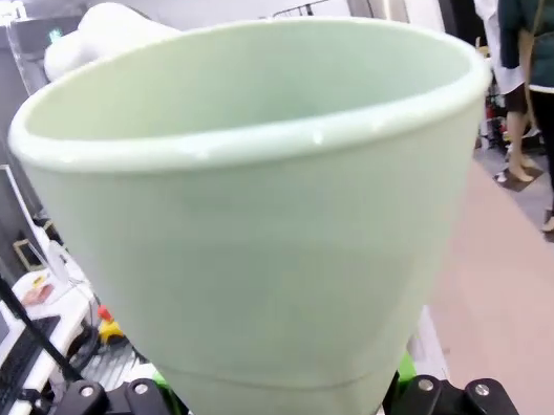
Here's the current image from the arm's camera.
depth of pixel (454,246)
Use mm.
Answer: 616 mm
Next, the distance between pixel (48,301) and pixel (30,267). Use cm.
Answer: 206.1 cm
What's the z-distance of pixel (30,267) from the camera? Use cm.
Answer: 265.7 cm
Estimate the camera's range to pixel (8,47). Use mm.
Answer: 2636 mm
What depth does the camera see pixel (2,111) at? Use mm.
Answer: 2554 mm
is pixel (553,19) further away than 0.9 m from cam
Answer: Yes
